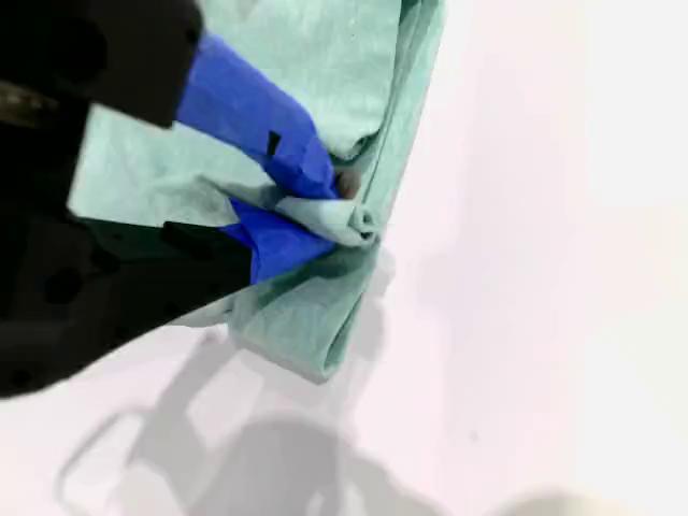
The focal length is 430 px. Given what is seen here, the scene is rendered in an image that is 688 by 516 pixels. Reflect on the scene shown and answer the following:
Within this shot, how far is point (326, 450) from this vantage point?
0.294 ft

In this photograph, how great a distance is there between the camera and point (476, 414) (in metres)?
0.079

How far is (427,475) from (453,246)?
4.5cm

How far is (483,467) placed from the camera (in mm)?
77

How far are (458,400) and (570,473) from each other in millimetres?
21

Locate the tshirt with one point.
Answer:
(324, 65)

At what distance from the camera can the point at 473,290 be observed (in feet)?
0.275

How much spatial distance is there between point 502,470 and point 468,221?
47 millimetres

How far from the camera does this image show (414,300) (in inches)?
3.46

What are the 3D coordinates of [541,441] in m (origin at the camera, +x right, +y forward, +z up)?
(0.034, 0.074, -0.031)

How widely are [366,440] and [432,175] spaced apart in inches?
2.28

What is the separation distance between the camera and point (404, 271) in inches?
3.56

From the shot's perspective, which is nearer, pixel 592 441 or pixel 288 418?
pixel 592 441

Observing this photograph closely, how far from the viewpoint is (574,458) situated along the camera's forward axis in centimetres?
7.1

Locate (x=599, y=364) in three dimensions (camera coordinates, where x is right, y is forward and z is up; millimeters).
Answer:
(44, 73, -17)

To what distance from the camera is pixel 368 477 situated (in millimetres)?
84
